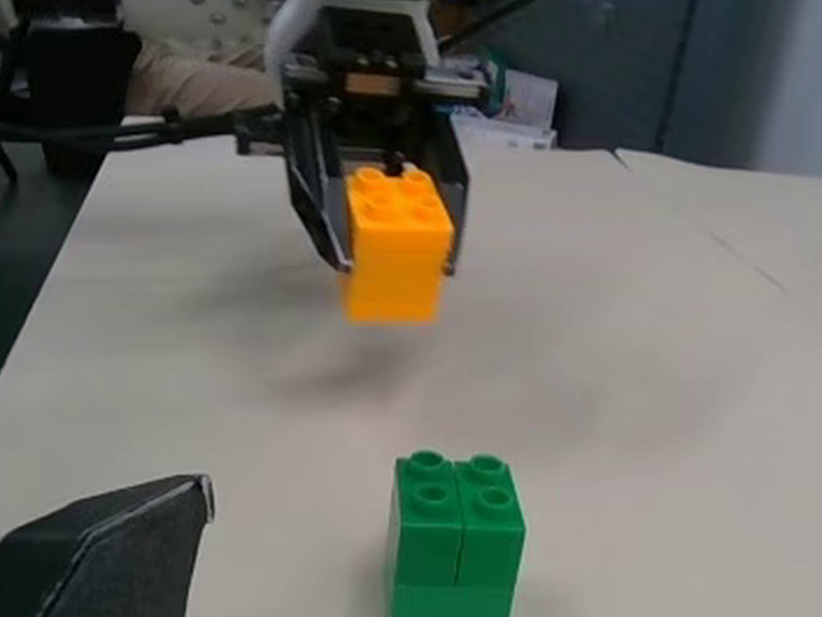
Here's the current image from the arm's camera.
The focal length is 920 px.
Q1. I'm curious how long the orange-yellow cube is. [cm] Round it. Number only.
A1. 5

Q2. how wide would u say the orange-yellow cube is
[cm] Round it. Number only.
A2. 3

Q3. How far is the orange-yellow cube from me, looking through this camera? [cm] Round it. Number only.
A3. 30

